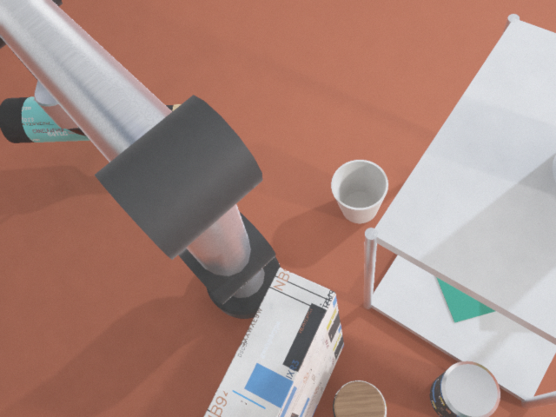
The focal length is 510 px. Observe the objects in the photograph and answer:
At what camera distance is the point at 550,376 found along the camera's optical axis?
70.0 centimetres

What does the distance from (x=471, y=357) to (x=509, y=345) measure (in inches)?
2.18

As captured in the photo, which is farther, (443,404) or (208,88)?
(208,88)

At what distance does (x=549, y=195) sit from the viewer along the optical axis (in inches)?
19.63

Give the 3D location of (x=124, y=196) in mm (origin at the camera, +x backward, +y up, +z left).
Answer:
(-363, 8, 109)

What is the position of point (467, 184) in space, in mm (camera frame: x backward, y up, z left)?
(-516, 24, -191)

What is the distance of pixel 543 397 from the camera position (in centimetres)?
60.9

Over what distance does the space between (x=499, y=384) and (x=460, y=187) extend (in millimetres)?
333

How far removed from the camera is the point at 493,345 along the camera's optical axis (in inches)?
28.00

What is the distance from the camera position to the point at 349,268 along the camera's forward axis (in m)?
0.80

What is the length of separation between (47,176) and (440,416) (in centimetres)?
78.5

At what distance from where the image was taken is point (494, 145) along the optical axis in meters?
0.53

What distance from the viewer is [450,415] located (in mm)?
628

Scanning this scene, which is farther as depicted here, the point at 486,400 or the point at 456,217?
the point at 486,400

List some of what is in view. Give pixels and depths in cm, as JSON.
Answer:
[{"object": "can", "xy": [465, 391], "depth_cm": 59.7}, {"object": "cup", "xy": [360, 189], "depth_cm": 84.8}]

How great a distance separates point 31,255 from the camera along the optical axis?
0.90 metres

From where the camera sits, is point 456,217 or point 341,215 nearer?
point 456,217

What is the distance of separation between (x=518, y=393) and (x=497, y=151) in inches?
14.02
